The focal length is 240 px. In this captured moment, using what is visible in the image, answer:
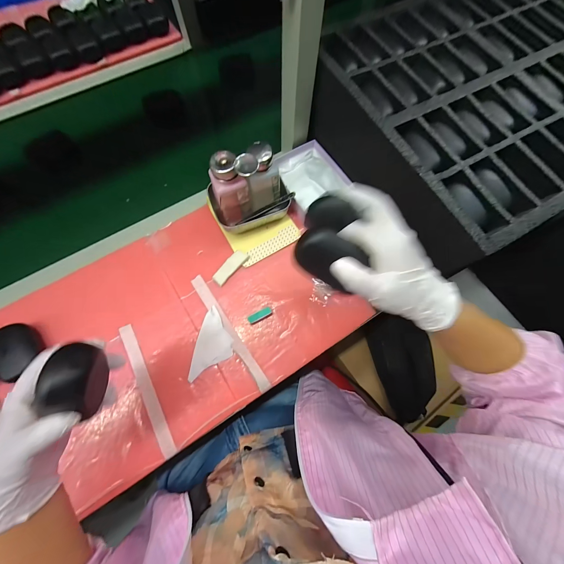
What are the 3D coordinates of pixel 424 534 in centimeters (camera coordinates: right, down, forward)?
(8.9, 15.7, 14.7)

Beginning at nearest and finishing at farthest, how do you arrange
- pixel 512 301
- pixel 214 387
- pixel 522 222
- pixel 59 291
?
pixel 522 222 < pixel 214 387 < pixel 59 291 < pixel 512 301

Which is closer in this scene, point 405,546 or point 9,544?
point 405,546

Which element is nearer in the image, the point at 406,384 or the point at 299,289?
the point at 299,289

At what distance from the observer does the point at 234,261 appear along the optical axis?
0.424 metres

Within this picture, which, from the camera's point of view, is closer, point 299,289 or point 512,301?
point 299,289

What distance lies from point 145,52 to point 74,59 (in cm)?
16.6

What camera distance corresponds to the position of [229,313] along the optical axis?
40.2cm

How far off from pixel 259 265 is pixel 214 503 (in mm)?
315

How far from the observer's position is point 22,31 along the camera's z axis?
1.872 ft

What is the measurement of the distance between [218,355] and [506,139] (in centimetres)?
52.2

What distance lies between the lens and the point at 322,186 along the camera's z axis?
0.451 m

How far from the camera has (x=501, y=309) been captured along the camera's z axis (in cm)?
73.2

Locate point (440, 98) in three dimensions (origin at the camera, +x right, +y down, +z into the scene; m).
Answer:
(0.234, -0.271, 0.349)

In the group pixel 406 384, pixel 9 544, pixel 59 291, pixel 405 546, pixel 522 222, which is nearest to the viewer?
pixel 405 546

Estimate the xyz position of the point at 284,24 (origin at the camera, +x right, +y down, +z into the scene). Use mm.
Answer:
(4, -339, 311)

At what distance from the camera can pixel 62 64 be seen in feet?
1.864

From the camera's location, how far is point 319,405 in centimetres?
32.6

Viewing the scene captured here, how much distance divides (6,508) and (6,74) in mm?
836

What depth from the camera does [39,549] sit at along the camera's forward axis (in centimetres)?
24.2

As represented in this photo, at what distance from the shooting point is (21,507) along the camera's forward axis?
218 millimetres

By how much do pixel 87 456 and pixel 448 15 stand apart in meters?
0.912

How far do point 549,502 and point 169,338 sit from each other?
432mm
